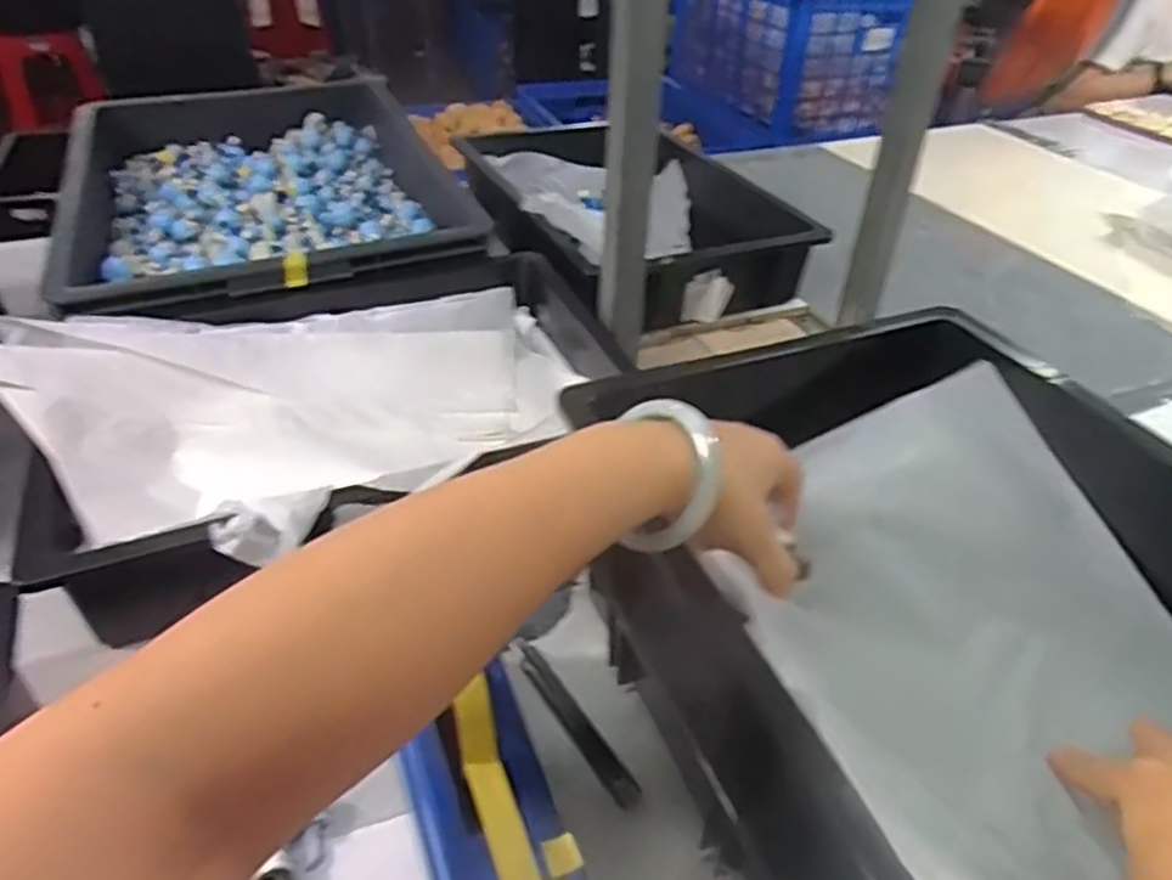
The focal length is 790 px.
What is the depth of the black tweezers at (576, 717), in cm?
49.8
